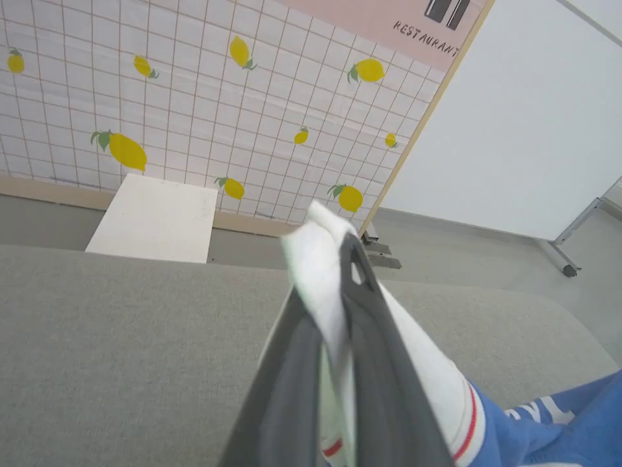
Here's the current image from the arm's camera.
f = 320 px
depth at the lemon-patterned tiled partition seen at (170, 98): 27.2in
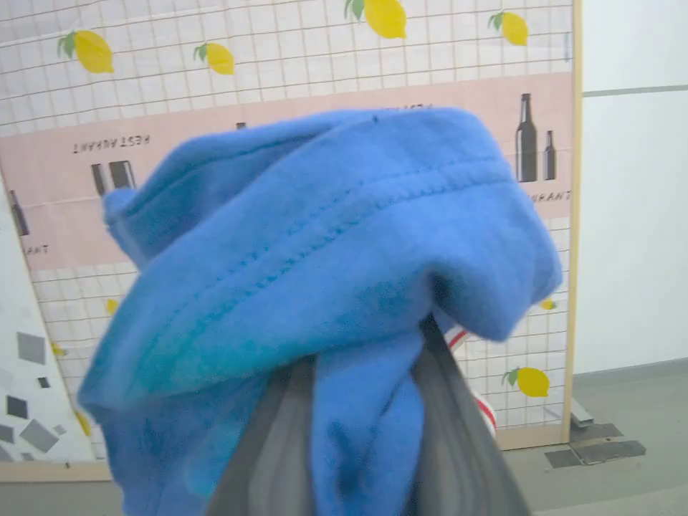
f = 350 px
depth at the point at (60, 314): 32.9in
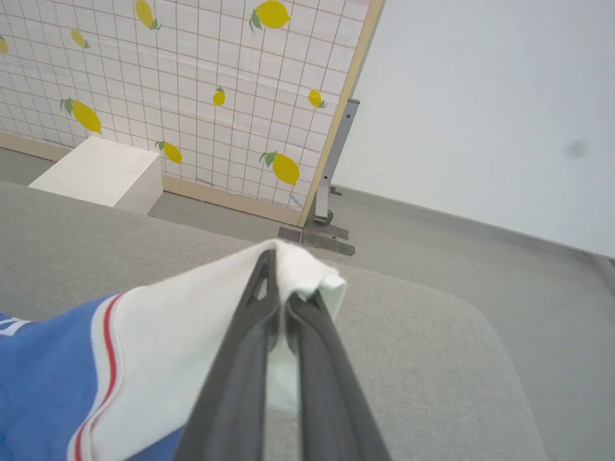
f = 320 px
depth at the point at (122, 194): 29.5in
